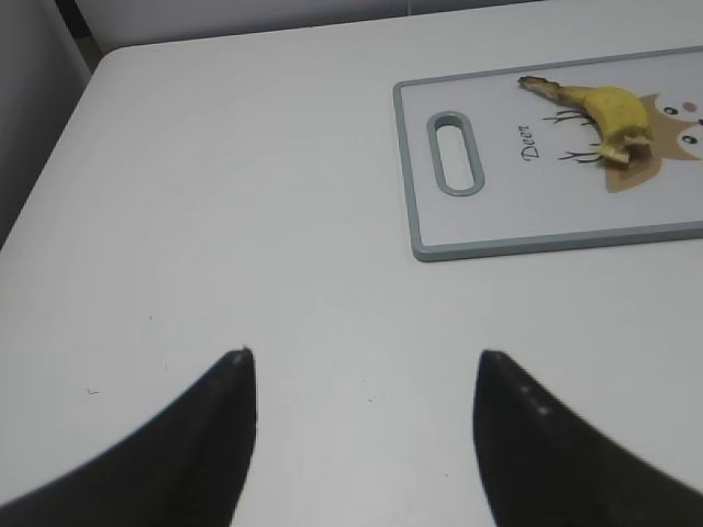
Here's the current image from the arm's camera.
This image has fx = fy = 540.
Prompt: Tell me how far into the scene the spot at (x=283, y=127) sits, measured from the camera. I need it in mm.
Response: 546 millimetres

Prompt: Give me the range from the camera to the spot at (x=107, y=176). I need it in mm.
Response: 536 millimetres

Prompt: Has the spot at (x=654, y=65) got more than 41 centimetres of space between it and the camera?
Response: Yes

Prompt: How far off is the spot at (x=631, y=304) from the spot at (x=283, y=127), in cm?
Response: 35.2 centimetres

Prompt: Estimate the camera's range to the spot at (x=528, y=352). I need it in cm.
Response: 36.1 centimetres

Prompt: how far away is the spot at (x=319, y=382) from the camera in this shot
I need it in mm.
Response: 367 millimetres

